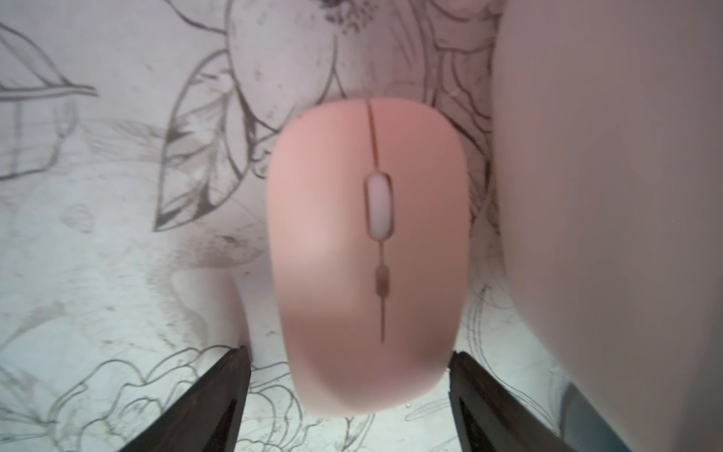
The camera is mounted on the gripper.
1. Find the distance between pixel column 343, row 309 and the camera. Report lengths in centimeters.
Close to 7.4 cm.
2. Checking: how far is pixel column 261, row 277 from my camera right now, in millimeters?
88 mm, roughly.
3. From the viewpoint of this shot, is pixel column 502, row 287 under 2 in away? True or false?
False
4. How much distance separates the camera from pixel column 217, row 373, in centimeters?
Its depth is about 7.8 cm.
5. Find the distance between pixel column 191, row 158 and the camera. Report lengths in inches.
I'd estimate 2.9 in.
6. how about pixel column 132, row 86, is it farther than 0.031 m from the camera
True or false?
True
